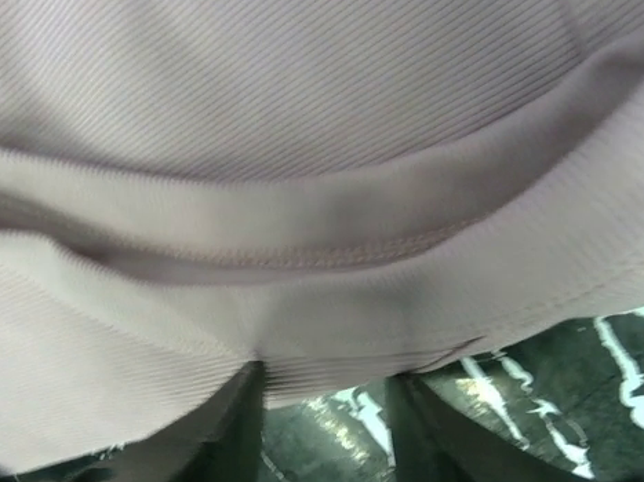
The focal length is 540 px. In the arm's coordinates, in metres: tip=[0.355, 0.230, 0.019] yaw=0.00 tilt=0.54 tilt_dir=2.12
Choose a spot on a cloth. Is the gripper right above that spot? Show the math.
Cloth: pixel (345, 178)
Where the gripper would land: (326, 375)
Offset right in the picture ≈ 0.004 m
Offset up in the picture ≈ 0.054 m
Picture right, in the arm's axes = (cos(yaw), sin(yaw)) = (cos(0.00), sin(0.00)) = (1.000, 0.000)
Picture up, in the arm's axes = (-sin(yaw), cos(yaw)) = (0.000, 1.000)
Move = offset right × picture right + offset up × picture up = 0.004 × (1.000, 0.000) + 0.054 × (0.000, 1.000) = (0.004, 0.054) m
New position = tip + move = (0.355, 0.230) + (0.004, 0.054) = (0.359, 0.284) m
Distance to move = √(0.004² + 0.054²) = 0.054 m
Lined up (within 0.02 m)? 0.054 ≥ 0.02, so no
